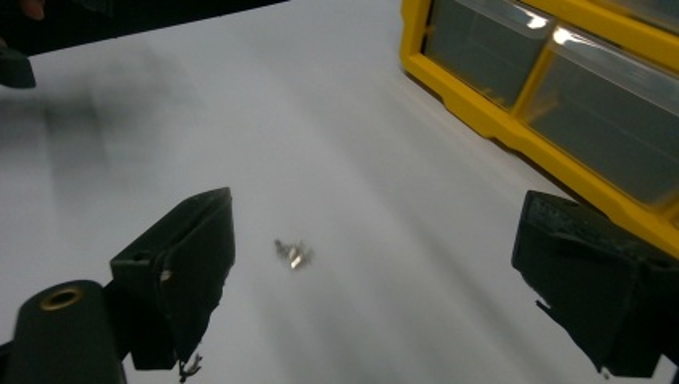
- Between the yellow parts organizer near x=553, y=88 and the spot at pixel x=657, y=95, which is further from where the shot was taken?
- the yellow parts organizer near x=553, y=88
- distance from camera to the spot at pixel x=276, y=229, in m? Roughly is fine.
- 0.24 m
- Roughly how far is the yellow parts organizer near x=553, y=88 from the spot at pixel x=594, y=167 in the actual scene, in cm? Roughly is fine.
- 6 cm
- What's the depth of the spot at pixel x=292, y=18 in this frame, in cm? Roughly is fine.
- 45 cm
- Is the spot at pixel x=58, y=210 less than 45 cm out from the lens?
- yes
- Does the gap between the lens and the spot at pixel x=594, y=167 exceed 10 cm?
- yes
